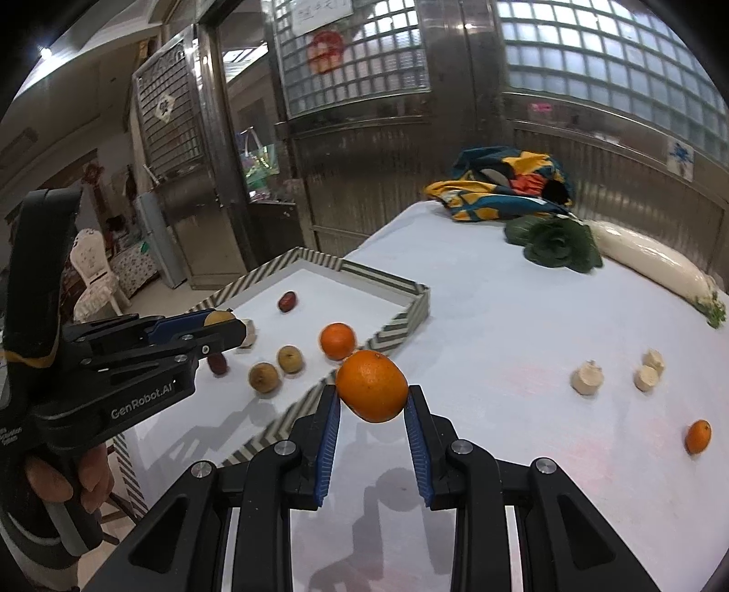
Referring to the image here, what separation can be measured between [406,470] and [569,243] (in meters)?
0.405

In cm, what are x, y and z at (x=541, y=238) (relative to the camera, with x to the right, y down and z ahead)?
(26.7, -13.0, 35.4)

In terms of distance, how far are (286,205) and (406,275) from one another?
131.0 cm

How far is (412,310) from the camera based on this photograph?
26.2 centimetres

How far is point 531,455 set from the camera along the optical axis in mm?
164

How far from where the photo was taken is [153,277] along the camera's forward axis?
2573 millimetres

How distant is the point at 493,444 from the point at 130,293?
3545 millimetres

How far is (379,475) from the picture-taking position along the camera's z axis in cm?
17.4

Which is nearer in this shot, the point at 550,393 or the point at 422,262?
the point at 550,393

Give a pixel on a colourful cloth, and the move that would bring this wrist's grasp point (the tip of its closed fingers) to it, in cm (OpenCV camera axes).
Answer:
[506,188], offset (27.3, -30.3, 32.8)

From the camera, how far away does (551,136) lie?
1.412 feet

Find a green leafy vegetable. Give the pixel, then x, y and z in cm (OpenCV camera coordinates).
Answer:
[558, 242], at (30.3, -12.8, 35.5)

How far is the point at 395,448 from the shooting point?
0.620 ft

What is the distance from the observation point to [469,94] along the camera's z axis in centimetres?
48.2

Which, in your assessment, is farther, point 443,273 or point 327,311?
point 443,273

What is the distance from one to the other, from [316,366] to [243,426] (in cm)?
8.8

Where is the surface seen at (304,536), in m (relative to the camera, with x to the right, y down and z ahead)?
(-0.041, 0.139, 0.142)

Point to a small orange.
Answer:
(698,436)

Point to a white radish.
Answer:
[647,265]

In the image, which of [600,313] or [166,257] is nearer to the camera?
[600,313]

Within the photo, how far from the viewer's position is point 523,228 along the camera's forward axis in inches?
15.57
